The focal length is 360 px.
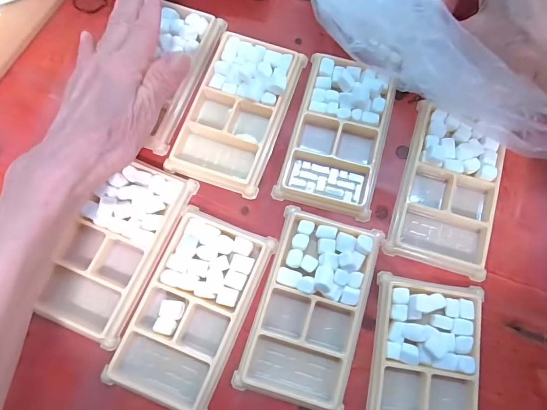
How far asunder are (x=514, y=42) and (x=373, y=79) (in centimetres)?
10.5

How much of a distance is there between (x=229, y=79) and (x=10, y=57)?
0.19 metres

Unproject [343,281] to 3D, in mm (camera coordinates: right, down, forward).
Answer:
(52, 57, 265)

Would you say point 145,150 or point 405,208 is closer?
point 405,208

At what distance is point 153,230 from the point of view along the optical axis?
11.20 inches

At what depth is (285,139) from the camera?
1.010ft

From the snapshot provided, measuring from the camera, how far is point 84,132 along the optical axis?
9.47 inches

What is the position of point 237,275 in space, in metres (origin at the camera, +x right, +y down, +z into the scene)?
(-0.026, 0.052, 0.273)

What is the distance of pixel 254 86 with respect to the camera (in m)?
0.30

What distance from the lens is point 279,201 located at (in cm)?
29.6

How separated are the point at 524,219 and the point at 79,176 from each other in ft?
1.06

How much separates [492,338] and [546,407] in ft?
0.19

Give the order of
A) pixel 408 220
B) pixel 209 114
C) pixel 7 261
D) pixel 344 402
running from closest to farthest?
pixel 7 261 → pixel 344 402 → pixel 408 220 → pixel 209 114

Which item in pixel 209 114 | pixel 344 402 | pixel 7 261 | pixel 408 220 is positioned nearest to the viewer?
pixel 7 261

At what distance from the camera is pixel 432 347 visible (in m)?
0.24

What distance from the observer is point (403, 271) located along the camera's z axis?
279mm

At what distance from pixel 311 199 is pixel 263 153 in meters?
0.06

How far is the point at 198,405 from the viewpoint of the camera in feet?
0.83

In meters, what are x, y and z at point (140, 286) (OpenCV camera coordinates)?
(-0.099, 0.062, 0.283)

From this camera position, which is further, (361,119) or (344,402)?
(361,119)

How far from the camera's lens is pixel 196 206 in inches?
11.83

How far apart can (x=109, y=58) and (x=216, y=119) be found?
0.09 metres

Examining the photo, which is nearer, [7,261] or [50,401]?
[7,261]
